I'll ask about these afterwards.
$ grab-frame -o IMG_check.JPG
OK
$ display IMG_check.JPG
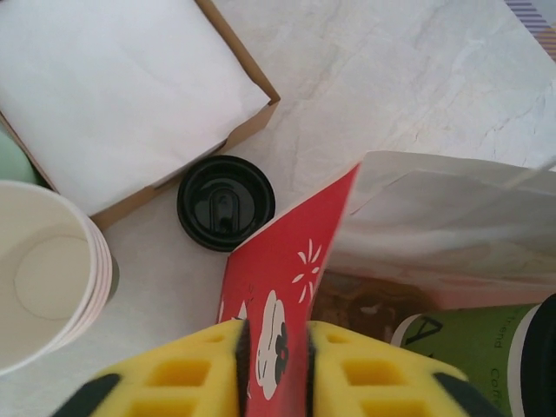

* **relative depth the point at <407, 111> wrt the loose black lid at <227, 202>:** 108 mm
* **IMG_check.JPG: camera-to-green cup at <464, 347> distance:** 172 mm
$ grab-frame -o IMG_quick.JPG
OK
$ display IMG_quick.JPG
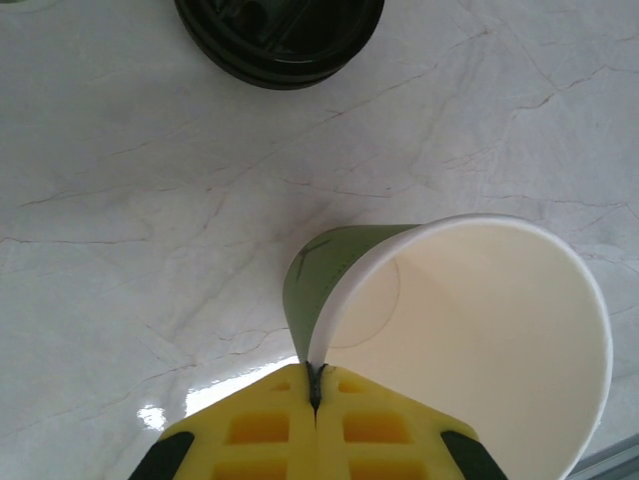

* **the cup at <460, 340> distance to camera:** 158 mm
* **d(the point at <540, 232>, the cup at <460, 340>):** 69 mm
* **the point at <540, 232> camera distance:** 104 mm
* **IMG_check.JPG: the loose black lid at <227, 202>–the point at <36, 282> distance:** 162 mm
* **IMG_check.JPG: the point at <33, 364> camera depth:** 276 mm
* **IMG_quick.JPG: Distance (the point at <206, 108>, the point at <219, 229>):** 58 mm
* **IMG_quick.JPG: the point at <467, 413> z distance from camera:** 143 mm
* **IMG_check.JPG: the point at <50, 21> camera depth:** 295 mm
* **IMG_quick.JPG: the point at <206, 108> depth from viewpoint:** 187 mm
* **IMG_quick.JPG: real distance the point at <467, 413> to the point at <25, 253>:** 199 mm
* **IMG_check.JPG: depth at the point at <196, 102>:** 316 mm
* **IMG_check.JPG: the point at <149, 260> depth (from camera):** 316 mm
